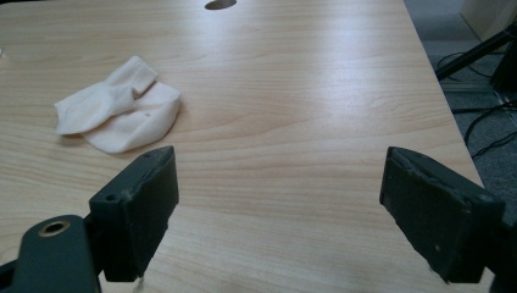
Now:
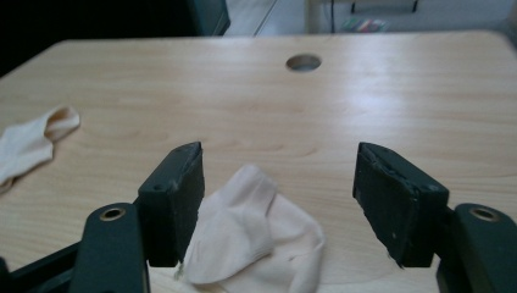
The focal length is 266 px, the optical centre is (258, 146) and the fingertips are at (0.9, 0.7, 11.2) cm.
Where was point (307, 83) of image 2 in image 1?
[221, 16]
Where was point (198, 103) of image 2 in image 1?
[117, 35]
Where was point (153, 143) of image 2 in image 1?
[65, 62]
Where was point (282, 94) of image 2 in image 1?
[193, 24]
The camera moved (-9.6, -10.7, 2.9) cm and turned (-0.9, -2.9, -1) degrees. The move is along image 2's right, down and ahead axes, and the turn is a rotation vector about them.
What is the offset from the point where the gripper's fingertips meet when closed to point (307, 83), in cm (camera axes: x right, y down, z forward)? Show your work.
In image 1: (221, 16)
Lens distortion: small
With the camera's turn undone = (221, 16) rotated by (0.9, 2.9, 1) degrees = (237, 11)
Disparity in y = 11 − 83 = -72 px
Pixels from centre = 11 − 146 = -135 px
Depth = (focal length × move down − pixels from centre × move ahead) / disparity = (266 × (-10.7) − (-135) × 2.9) / (-72) = (-2846.2 − (-391.5)) / (-72) = -2454.7 / (-72) = 34.1 cm
Right of the camera = (x − centre x) × depth / focal length = (307 − 258) × 34.1 / 266 = 6.3 cm
Down from the camera = (y − centre y) × depth / focal length = (83 − 146) × 34.1 / 266 = -8.1 cm
From the fingertips = (right, down, depth) − fingertips = (6.3, -8.1, 34.1) − (0.9, 0.7, 11.2) = (5.4, -8.8, 22.9) cm
Between the fingers? no
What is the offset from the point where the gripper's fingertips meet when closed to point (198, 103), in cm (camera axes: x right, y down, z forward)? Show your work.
In image 1: (117, 35)
Lens distortion: small
With the camera's turn undone = (117, 35) rotated by (0.9, 2.9, 1) degrees = (135, 31)
Disparity in y = 31 − 103 = -72 px
Pixels from centre = 31 − 146 = -115 px
Depth = (focal length × move down − pixels from centre × move ahead) / disparity = (266 × (-10.7) − (-115) × 2.9) / (-72) = (-2846.2 − (-333.5)) / (-72) = -2512.7 / (-72) = 34.9 cm
Right of the camera = (x − centre x) × depth / focal length = (198 − 258) × 34.9 / 266 = -7.9 cm
Down from the camera = (y − centre y) × depth / focal length = (103 − 146) × 34.9 / 266 = -5.6 cm
From the fingertips = (right, down, depth) − fingertips = (-7.9, -5.6, 34.9) − (0.9, 0.7, 11.2) = (-8.8, -6.3, 23.7) cm
Between the fingers? no
